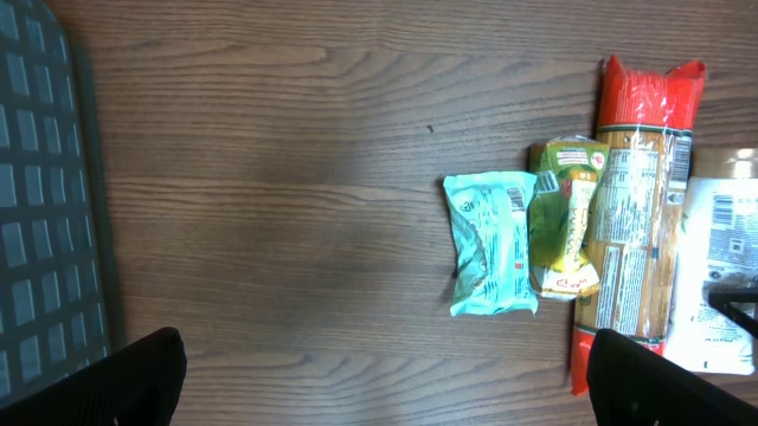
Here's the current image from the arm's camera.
Euclidean distance to the black striped barcode located at (682,146) from fingertips (centimetres): 35.7
